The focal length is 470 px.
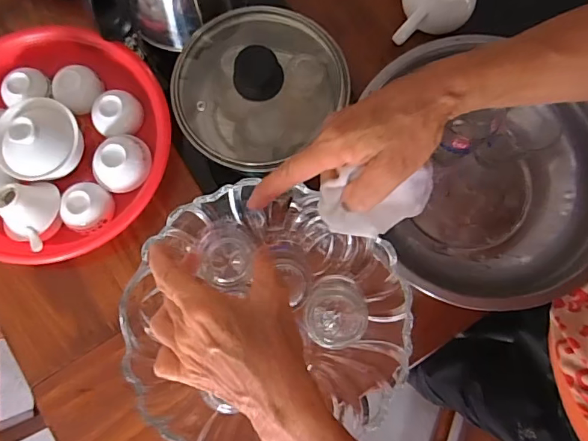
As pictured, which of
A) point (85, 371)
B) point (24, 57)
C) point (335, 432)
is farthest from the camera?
point (24, 57)

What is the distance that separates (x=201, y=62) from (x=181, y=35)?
0.124ft

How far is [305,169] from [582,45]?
190 millimetres

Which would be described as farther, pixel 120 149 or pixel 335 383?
pixel 120 149

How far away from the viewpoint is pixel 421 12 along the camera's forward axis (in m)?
0.50

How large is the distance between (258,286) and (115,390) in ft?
0.83

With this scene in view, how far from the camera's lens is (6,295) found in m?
0.48

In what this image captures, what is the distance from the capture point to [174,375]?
0.32m

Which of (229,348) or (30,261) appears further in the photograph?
(30,261)

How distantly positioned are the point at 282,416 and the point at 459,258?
0.935 feet

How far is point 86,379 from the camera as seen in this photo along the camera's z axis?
1.555 feet

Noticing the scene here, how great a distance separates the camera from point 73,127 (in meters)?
0.48

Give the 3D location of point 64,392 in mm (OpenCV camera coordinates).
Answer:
(-228, 171, 470)

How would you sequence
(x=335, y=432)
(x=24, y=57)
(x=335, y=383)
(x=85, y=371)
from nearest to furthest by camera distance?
(x=335, y=432)
(x=335, y=383)
(x=85, y=371)
(x=24, y=57)

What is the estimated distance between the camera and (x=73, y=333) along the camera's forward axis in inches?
18.90

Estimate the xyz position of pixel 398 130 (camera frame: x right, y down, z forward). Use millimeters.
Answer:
(64, -55, 291)

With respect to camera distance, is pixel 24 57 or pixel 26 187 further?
pixel 24 57

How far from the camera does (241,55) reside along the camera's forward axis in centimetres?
40.7

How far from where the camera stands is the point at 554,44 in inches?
11.71

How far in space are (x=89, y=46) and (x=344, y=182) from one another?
0.36m

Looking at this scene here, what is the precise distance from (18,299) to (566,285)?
52.4 centimetres

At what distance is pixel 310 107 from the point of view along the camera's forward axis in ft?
1.57

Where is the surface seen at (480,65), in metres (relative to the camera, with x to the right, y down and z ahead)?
(0.114, -0.095, 0.291)
